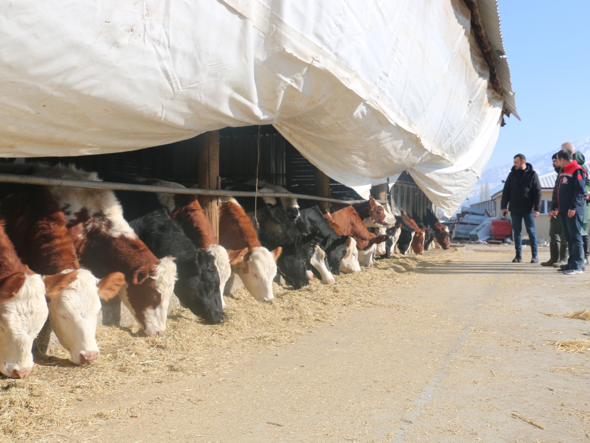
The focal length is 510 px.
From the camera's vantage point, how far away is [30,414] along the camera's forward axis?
2.32 metres

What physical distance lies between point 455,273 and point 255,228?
357 cm

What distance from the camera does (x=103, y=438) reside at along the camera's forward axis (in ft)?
7.11

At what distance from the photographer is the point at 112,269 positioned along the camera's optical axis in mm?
3956

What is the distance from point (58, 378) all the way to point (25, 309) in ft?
1.39

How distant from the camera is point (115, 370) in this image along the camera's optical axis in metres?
3.05

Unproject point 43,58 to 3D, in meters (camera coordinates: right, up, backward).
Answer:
(-0.95, 0.61, -1.96)

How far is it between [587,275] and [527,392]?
18.4 feet

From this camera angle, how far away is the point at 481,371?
3050mm

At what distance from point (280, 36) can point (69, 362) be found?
2331mm

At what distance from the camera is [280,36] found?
117 inches

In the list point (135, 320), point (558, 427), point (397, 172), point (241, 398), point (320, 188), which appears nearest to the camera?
point (558, 427)

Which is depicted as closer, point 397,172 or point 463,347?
point 463,347

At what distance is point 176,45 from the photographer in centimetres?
242

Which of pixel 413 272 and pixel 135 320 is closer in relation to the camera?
pixel 135 320

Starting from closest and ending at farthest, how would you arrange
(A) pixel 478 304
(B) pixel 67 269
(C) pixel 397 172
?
(B) pixel 67 269 → (A) pixel 478 304 → (C) pixel 397 172

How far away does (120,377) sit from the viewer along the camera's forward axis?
9.66ft

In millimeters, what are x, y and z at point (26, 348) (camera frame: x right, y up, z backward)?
(-1450, -685, -2810)

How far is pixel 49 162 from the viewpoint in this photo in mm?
4272

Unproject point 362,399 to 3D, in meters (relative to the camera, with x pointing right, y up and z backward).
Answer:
(0.34, -0.91, -2.62)

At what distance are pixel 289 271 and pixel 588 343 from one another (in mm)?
3311

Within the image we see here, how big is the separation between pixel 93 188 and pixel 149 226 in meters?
0.75

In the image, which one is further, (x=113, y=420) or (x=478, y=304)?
(x=478, y=304)
